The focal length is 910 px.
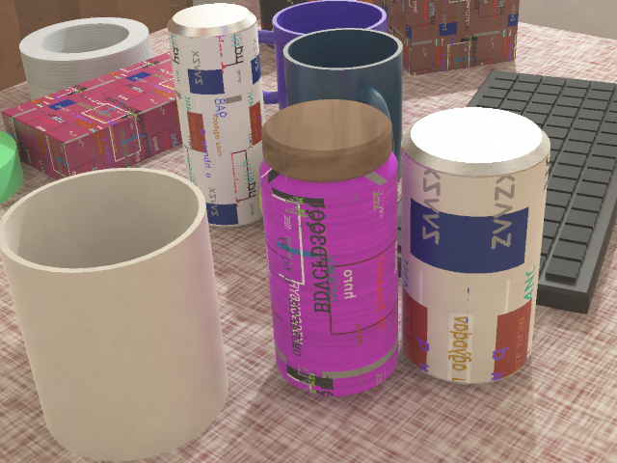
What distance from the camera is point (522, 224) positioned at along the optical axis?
0.399 meters

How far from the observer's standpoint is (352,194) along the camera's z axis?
1.246 ft

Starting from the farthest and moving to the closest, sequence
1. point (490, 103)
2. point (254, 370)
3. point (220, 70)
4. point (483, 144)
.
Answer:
point (490, 103)
point (220, 70)
point (254, 370)
point (483, 144)

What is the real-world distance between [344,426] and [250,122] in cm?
20.8

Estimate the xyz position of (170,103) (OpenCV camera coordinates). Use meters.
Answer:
(-0.103, -0.095, 0.677)

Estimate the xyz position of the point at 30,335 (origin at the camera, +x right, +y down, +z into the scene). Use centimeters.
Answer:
(-12.0, 4.5, 39.2)

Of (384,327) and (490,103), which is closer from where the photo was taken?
(384,327)

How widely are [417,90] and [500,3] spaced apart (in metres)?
0.107

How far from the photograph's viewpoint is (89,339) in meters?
0.377

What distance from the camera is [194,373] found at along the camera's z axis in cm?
40.9

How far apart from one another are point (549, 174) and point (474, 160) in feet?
0.757

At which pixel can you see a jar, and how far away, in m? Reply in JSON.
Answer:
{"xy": [332, 244], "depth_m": 0.391}

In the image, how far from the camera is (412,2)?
759 millimetres

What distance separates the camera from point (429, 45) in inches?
30.83

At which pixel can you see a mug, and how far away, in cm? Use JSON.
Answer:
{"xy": [122, 321], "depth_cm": 37.5}

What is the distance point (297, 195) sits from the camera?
38.2cm

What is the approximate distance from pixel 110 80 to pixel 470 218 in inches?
16.29

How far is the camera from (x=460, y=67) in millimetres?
801

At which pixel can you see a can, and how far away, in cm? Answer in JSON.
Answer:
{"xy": [471, 242], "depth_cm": 39.8}

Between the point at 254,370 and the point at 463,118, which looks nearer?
the point at 463,118
